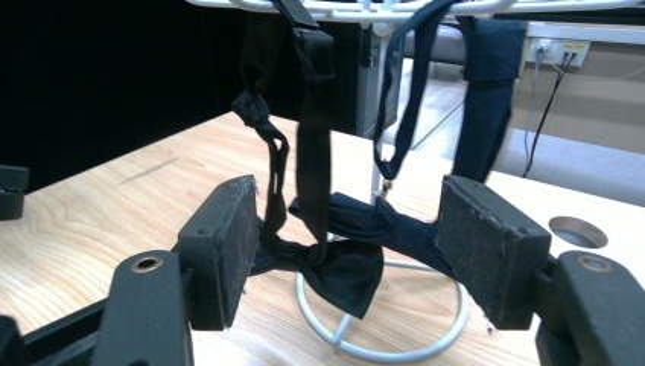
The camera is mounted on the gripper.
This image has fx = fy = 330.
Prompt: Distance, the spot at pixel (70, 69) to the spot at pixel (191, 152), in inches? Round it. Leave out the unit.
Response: 29

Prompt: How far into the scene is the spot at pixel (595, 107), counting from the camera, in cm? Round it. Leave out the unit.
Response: 115

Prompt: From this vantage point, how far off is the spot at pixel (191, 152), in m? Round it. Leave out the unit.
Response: 0.48

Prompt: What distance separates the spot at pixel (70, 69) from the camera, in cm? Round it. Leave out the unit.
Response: 92

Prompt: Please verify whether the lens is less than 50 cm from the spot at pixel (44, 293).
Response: Yes

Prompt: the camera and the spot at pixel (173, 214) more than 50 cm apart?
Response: No

